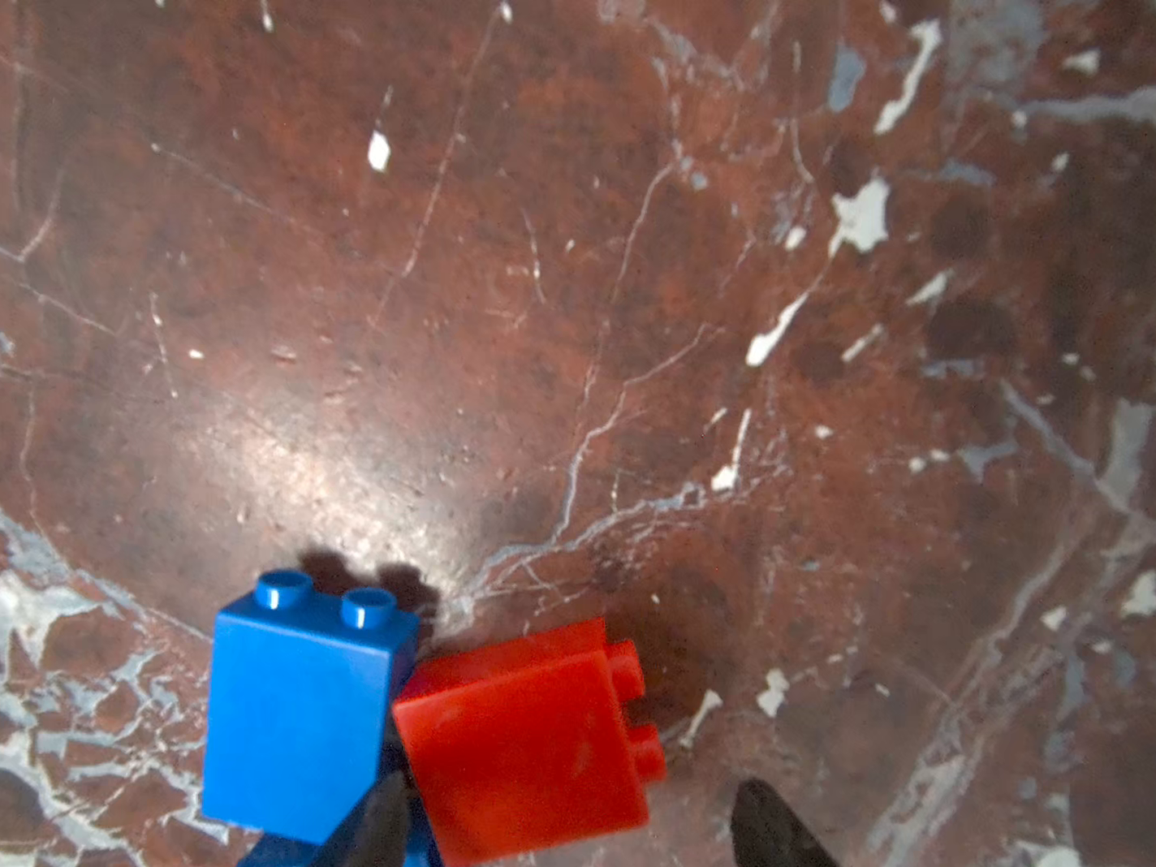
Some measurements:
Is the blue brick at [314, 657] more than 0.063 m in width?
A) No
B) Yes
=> A
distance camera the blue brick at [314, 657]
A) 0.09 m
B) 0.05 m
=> A
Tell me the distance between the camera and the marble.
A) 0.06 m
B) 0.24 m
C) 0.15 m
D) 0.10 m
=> D
